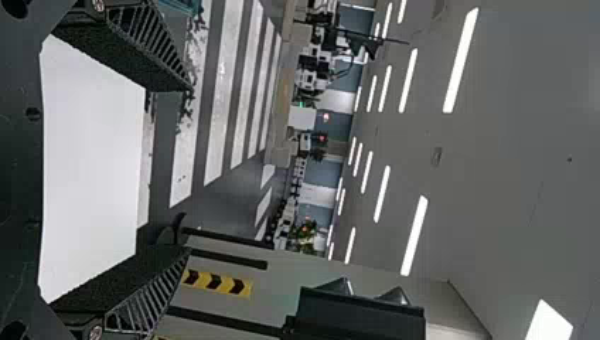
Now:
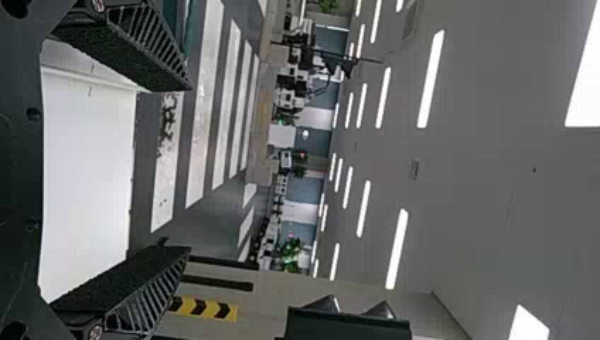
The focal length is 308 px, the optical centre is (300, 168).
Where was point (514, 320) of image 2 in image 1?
[534, 315]
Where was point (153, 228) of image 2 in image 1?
[171, 204]
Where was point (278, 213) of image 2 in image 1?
[295, 195]
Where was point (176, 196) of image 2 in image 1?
[194, 173]
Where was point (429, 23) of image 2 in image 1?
[462, 2]
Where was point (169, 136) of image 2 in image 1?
[188, 113]
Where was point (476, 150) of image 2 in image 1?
[505, 137]
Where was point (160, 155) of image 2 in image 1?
[179, 131]
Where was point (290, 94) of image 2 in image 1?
[312, 75]
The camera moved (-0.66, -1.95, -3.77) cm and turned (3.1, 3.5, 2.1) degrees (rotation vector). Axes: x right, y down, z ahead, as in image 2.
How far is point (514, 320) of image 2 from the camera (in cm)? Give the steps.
Match in image 1: (534, 315)
Lens distortion: small
Corrected for the turn = (534, 315) rotated by (-3.1, -3.5, -2.1) degrees = (517, 321)
Parallax in x = 517 − 514 = 3 px, too small to triangulate
Depth by eye ≈ 205.8 cm
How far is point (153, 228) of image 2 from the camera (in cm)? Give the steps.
Match in image 1: (171, 204)
Lens distortion: small
Corrected for the turn = (171, 204) rotated by (-3.1, -3.5, -2.1) degrees = (149, 228)
Parallax in x = 149 − 153 = -4 px, too small to triangulate
Depth by eye ≈ 253.8 cm
